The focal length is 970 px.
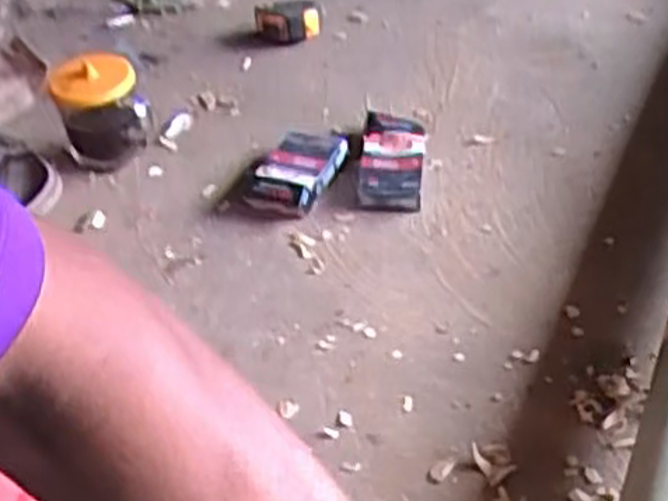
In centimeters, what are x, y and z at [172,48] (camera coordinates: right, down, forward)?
(-17.5, -22.1, 106.8)

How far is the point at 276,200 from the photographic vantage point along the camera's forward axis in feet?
2.790

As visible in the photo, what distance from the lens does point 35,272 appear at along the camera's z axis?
0.275 meters

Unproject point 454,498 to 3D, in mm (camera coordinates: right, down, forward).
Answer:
(79, 164, 633)

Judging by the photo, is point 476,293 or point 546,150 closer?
point 476,293

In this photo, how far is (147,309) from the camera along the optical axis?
307 millimetres

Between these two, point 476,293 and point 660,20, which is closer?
point 476,293

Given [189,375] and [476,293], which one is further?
[476,293]

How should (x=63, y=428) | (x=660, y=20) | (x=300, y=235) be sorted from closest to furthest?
(x=63, y=428) < (x=300, y=235) < (x=660, y=20)

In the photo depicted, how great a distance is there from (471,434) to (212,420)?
1.308 ft

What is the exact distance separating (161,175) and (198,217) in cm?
6.0

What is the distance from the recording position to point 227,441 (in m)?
0.307

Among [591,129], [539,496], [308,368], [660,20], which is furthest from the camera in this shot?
[660,20]

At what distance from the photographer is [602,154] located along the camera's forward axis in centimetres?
89.5

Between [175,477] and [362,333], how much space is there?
0.458m

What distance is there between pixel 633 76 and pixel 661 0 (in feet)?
0.477

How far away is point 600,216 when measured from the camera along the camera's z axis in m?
0.835

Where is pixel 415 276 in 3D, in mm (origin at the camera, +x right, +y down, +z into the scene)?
(67, 22, 800)

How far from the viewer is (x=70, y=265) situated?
30.0 centimetres

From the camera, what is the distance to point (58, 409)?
0.945ft

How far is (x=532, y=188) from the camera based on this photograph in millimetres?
856

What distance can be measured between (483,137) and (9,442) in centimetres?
67.8

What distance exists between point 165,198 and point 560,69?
43.1cm
